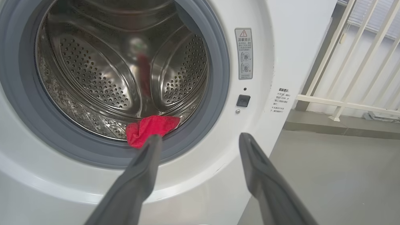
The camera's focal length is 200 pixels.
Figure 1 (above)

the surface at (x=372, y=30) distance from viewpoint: 138.7 centimetres
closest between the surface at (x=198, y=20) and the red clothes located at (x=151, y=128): The surface at (x=198, y=20)
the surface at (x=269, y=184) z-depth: 7.0 centimetres
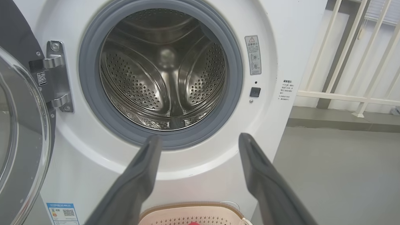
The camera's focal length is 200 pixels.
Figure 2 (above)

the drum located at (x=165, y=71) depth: 77.1 centimetres
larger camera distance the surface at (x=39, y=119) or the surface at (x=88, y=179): The surface at (x=88, y=179)
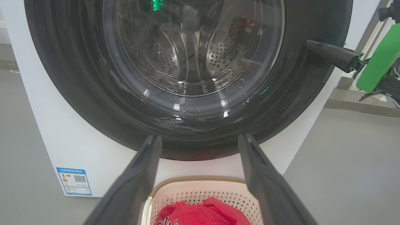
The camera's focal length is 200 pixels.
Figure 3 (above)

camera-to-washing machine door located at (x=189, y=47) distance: 38.3 centimetres
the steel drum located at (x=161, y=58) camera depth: 39.3 centimetres
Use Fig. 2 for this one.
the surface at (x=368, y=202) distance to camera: 80.8 centimetres
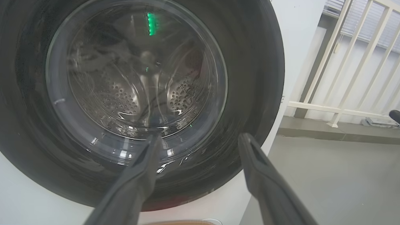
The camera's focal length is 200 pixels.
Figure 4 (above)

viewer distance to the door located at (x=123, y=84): 37.8 centimetres
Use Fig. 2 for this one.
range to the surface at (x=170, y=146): 48.1 centimetres
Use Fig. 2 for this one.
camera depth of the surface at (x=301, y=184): 87.9 centimetres
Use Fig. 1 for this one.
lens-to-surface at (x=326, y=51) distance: 148.4 centimetres
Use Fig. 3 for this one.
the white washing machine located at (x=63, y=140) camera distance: 41.9 centimetres
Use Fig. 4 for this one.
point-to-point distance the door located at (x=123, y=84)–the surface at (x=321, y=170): 122.7 centimetres
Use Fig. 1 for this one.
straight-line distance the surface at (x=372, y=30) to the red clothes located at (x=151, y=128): 179.5 centimetres
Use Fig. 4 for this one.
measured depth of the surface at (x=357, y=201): 91.4 centimetres
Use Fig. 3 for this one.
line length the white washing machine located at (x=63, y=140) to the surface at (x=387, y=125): 185.8 centimetres
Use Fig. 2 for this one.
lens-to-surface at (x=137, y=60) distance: 74.4 centimetres
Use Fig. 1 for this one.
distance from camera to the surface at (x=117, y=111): 70.3 centimetres
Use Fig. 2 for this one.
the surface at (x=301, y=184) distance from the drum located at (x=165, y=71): 78.9 centimetres
